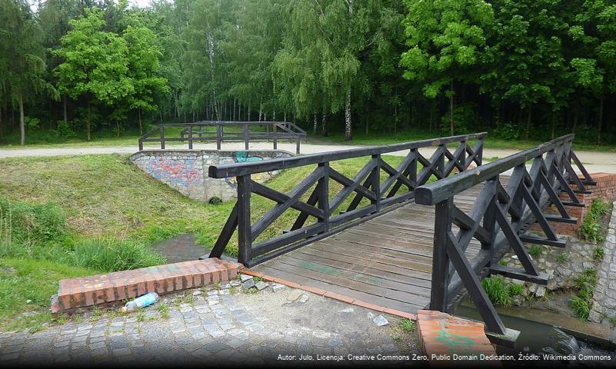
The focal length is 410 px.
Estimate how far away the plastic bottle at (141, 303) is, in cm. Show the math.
Endpoints: (121, 309), (158, 295)
Physical size ~ 30.9 cm
Size in pixels = sqrt((158 - 121)**2 + (309 - 295)**2) = 40 px
Depth = focal length * physical size / size in pixels = 410 * 30.9 / 40 = 316.7 cm
